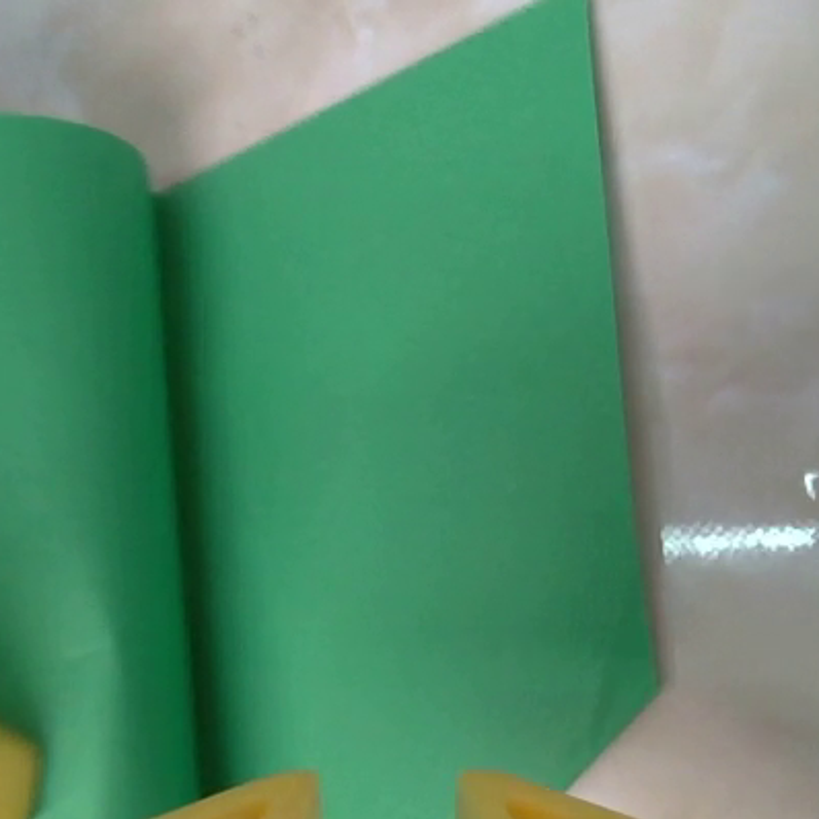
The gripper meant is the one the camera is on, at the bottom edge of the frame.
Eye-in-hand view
In 3D, how far are the fingertips from the green paper seen at column 377, row 297? -> ~0.080 m
